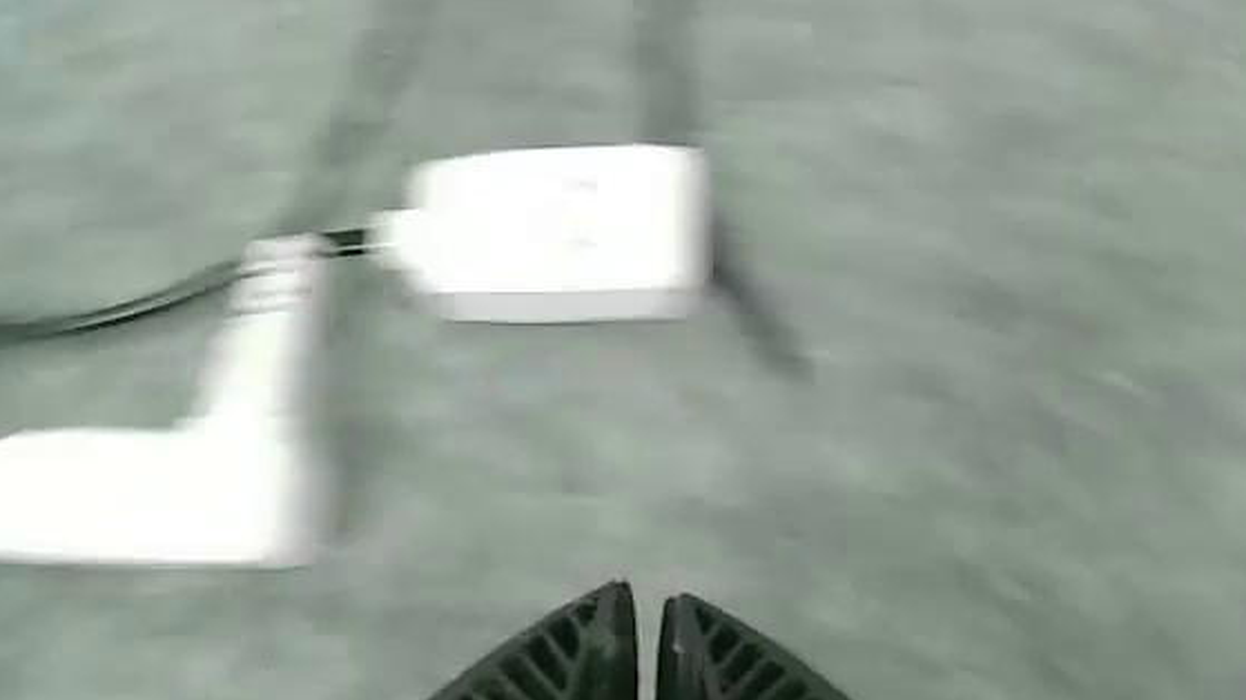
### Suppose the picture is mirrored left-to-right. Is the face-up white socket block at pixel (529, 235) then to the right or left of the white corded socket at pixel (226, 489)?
left

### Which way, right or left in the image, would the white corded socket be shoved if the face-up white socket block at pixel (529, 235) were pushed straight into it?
left

